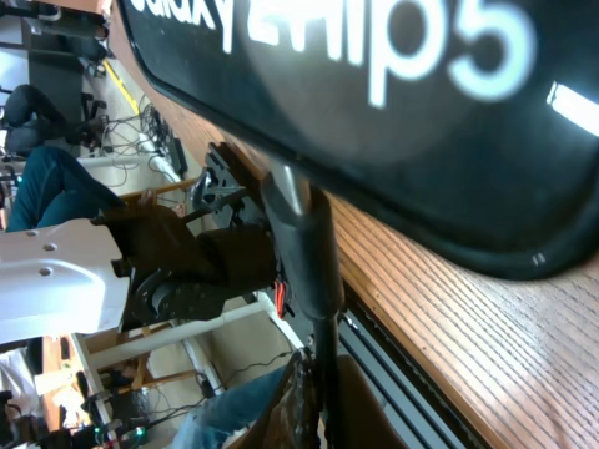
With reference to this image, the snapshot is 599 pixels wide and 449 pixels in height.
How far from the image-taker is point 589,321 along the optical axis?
20.9 cm

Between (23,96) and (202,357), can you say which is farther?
(23,96)

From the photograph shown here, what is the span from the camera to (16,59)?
326.2cm

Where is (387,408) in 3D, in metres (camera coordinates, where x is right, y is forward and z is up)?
(0.071, 0.319, -0.148)

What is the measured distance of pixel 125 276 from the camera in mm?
267

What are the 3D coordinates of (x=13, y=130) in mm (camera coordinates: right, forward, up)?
(-1930, 2885, 639)

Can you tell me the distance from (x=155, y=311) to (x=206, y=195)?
0.18 metres

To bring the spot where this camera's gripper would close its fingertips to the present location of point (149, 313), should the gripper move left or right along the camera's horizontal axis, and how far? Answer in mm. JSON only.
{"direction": "left", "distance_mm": 112}

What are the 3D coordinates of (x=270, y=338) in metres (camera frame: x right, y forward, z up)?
(-0.140, 2.007, -0.560)

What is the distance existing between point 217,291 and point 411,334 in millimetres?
153

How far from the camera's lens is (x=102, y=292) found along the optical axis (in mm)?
262

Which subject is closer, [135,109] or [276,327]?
[276,327]

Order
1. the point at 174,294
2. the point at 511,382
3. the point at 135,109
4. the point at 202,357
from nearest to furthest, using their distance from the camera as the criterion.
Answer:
the point at 511,382, the point at 174,294, the point at 202,357, the point at 135,109

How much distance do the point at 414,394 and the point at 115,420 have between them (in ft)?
3.91

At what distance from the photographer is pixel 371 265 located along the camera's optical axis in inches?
12.91

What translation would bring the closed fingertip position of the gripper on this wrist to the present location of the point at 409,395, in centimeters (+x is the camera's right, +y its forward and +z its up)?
(7.5, 20.3, -9.5)

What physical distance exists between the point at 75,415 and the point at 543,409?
154.2cm

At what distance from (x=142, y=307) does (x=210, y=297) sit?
0.162 feet

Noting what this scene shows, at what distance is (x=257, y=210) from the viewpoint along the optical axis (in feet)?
1.30

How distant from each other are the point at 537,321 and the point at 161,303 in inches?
9.60

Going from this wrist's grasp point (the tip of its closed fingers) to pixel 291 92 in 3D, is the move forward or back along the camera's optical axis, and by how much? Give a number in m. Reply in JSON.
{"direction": "back", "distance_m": 0.059}

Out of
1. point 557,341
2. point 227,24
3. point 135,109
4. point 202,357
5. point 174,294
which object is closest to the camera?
point 227,24

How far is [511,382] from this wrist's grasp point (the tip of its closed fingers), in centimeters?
21.2

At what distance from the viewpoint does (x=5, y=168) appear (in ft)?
7.75

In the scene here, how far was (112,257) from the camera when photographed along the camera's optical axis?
10.46 inches

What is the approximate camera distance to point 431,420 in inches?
11.23
